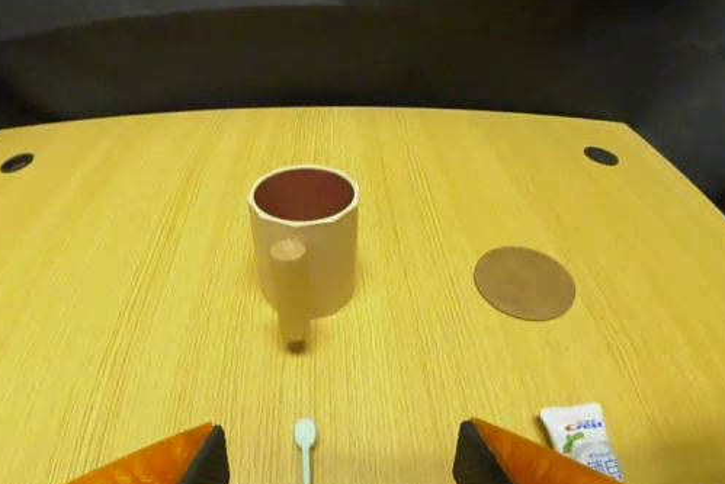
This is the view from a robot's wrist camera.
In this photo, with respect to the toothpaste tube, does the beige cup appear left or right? Left
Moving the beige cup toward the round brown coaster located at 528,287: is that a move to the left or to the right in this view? Right
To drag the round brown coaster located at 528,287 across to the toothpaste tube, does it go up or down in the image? Down
